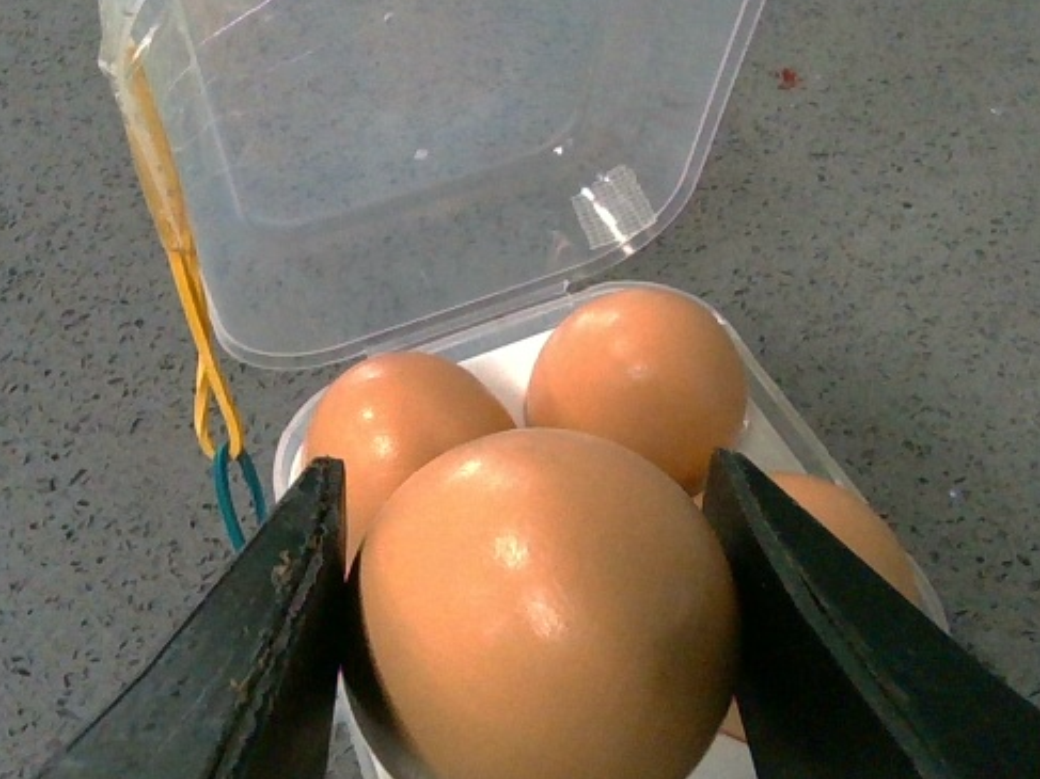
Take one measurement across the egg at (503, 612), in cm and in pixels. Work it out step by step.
True span ~ 3.7 cm
Edge pixels: (359, 612), (737, 612)
Apparent span = 737 - 359 = 378 px
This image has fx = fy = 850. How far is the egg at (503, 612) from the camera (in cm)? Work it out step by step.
Distance = focal length * true span / apparent span = 850 * 3.7 / 378 = 8.3 cm
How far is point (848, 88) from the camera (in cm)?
30.3
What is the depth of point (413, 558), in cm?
8.4
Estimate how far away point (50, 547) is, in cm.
19.2
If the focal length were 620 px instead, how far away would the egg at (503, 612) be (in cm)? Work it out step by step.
Distance = focal length * true span / apparent span = 620 * 3.7 / 378 = 6.1 cm
